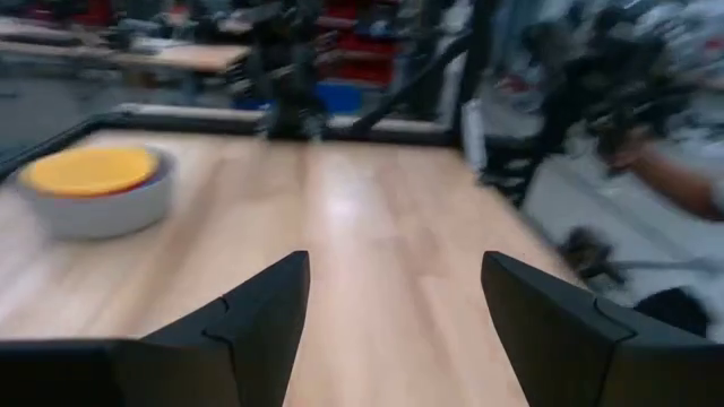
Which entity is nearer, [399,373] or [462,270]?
[399,373]

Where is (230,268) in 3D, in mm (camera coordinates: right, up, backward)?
(-152, -69, -411)

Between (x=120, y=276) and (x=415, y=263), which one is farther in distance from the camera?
(x=415, y=263)

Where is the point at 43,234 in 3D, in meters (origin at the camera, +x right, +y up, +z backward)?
(-0.369, -0.031, -0.416)

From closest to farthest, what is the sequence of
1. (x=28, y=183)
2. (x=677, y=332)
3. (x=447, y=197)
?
(x=677, y=332)
(x=28, y=183)
(x=447, y=197)

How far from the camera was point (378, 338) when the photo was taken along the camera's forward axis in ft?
1.154

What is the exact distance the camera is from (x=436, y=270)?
0.465 meters

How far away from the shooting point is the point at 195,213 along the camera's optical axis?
1.655ft

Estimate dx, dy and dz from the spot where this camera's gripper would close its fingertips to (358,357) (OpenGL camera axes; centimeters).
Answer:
(-1.6, -11.6, -21.8)

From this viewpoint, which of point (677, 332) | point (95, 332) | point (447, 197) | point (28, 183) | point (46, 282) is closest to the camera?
point (677, 332)

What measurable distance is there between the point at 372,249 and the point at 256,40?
357 millimetres

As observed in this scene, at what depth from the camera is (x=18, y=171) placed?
53.8cm

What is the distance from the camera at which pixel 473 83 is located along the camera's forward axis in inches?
31.29

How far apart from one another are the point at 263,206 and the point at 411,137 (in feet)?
1.537

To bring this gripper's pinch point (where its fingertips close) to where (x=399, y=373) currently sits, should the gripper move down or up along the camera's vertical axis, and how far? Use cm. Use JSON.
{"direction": "down", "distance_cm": 12.6}

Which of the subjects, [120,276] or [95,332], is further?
[120,276]

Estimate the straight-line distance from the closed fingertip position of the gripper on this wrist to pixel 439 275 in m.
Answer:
0.365

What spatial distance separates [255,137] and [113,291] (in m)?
0.506

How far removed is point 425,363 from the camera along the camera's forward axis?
0.332 meters

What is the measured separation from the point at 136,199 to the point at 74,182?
68mm

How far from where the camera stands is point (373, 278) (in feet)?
1.419

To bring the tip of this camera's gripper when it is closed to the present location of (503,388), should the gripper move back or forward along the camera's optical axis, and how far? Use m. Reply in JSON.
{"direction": "forward", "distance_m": 0.211}

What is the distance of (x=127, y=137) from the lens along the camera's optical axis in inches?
27.88

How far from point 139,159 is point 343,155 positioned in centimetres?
42.5

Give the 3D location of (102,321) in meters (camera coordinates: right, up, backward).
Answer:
(-0.232, -0.101, -0.321)

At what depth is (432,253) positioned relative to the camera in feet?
1.644

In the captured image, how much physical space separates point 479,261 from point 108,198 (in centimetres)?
45.3
